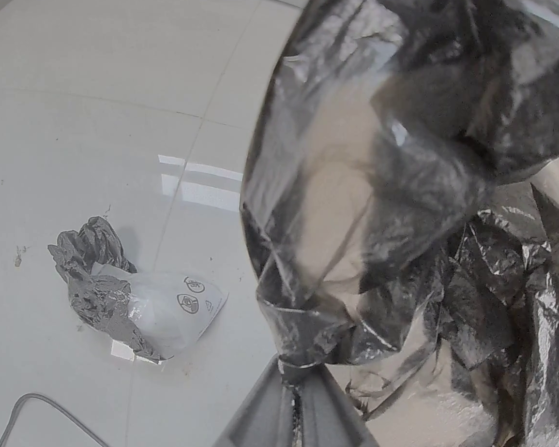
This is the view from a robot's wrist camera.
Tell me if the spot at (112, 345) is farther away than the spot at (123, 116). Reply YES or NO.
NO
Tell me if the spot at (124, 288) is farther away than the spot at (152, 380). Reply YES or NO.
NO
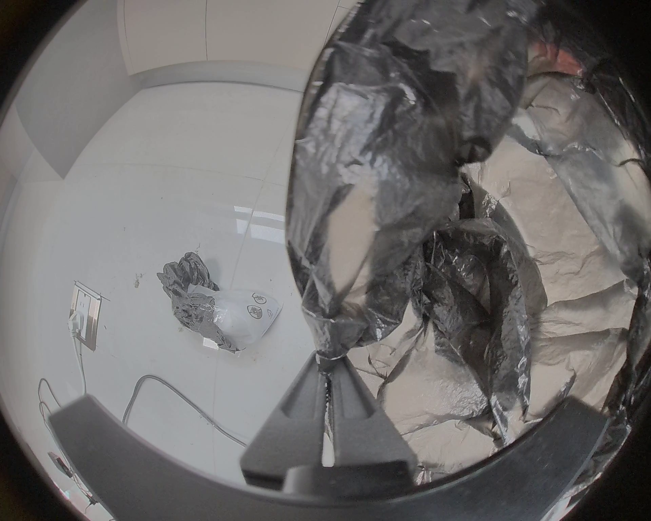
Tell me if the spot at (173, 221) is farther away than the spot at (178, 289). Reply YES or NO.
YES
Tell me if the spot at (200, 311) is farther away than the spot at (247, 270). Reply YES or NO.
NO
